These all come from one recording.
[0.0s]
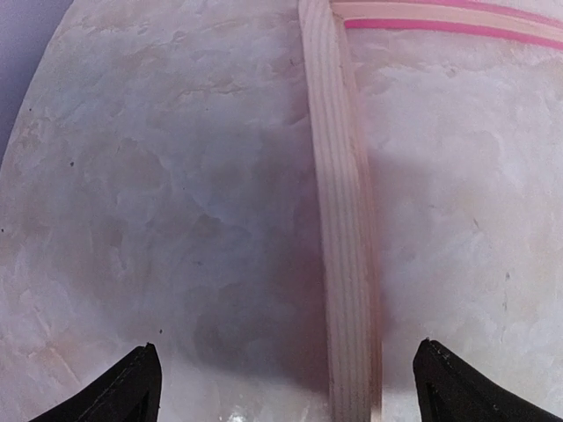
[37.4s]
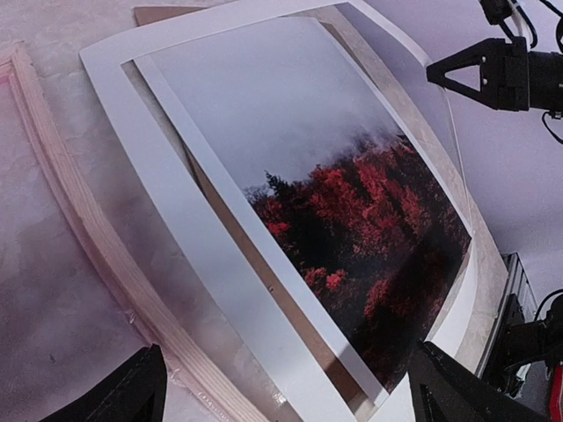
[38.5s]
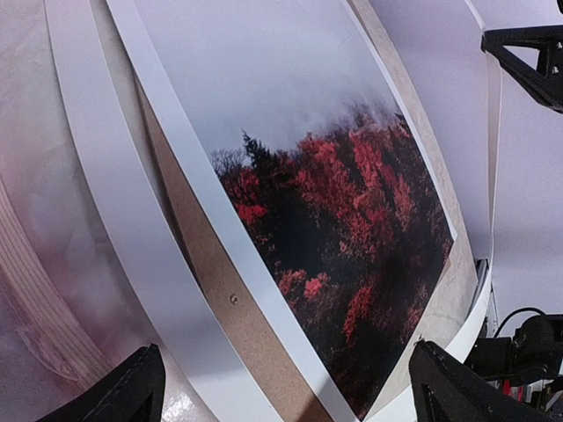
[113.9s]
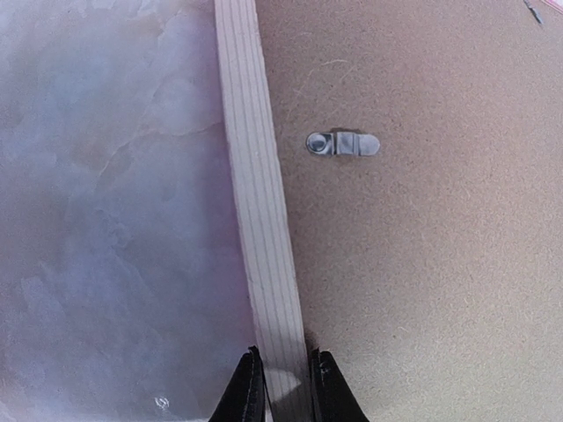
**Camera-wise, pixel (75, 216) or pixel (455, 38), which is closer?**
pixel (75, 216)

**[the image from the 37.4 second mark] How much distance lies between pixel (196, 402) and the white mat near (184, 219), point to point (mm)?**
119

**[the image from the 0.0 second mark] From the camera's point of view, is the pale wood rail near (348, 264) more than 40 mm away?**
Yes

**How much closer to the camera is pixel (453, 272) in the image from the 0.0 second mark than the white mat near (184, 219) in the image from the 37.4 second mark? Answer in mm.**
91

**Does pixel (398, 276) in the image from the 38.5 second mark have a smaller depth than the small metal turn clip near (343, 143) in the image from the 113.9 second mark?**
No

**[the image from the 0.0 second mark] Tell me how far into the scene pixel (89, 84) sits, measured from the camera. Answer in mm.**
143

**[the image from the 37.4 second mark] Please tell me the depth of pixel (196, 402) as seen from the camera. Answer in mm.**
161

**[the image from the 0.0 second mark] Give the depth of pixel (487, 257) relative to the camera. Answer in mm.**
109

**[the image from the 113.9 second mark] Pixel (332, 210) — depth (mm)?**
109

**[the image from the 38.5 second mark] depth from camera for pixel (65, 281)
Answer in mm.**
103

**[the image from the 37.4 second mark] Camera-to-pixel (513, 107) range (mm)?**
206

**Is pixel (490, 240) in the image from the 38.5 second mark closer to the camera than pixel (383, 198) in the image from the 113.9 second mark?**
No

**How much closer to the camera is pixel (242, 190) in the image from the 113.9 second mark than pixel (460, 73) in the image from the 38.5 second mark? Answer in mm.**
296

